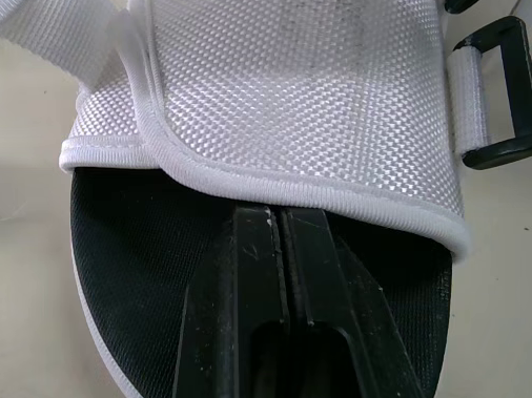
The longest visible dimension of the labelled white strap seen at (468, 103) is 3 cm.
